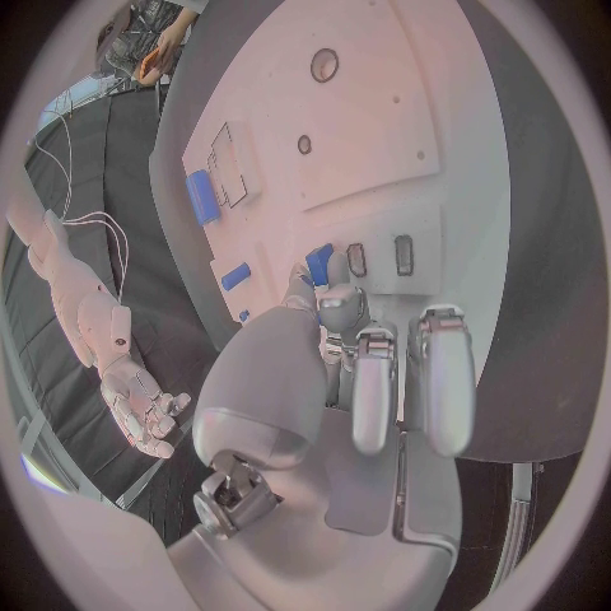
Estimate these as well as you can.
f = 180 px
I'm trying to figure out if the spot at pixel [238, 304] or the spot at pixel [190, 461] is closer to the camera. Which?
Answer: the spot at pixel [238, 304]
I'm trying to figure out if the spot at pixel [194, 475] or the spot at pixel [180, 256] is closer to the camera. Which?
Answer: the spot at pixel [180, 256]
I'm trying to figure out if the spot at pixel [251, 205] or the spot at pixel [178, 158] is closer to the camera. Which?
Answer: the spot at pixel [251, 205]
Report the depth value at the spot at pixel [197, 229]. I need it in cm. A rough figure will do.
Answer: 30 cm
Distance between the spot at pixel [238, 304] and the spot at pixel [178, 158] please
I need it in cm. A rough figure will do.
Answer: 27 cm
